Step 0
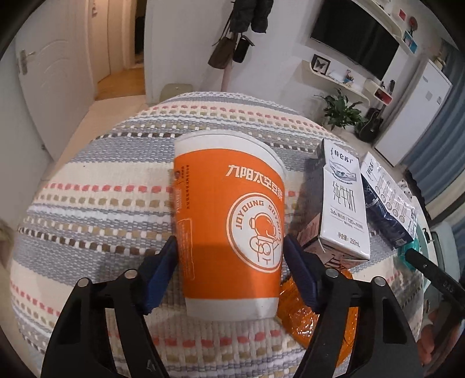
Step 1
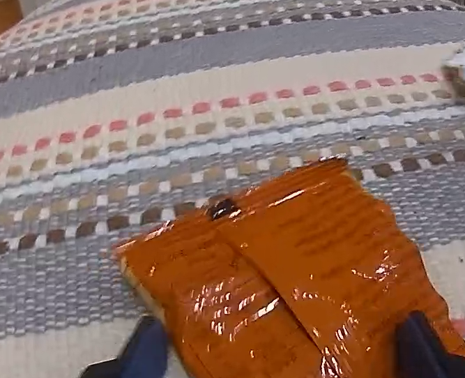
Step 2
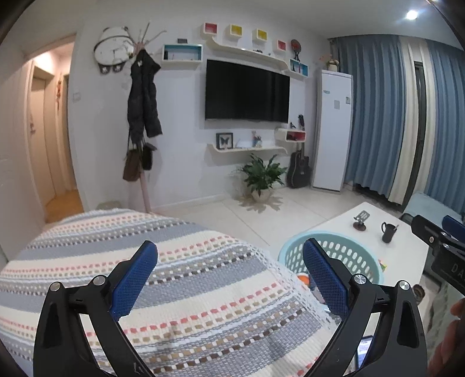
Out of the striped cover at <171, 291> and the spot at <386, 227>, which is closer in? the striped cover at <171, 291>
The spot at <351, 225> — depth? 905 mm
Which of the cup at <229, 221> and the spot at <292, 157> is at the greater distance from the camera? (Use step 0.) the spot at <292, 157>
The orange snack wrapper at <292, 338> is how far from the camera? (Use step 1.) 114 mm
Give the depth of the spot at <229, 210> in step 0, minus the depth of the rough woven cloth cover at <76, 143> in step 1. -105 mm
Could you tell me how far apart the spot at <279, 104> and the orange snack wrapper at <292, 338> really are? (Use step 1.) 123 mm
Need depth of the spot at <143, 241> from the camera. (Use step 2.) 288 mm
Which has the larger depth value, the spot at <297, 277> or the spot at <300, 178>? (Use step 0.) the spot at <300, 178>
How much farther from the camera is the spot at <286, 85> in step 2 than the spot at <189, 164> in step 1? 1740 mm
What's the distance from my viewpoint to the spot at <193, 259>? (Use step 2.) 264 mm
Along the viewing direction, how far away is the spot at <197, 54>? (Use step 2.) 1386 mm
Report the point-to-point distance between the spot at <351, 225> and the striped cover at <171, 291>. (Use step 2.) 1057 mm
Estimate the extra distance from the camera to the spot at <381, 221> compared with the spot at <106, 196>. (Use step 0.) 28 mm
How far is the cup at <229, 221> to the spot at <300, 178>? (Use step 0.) 141 mm
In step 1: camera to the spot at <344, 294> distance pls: 121 mm
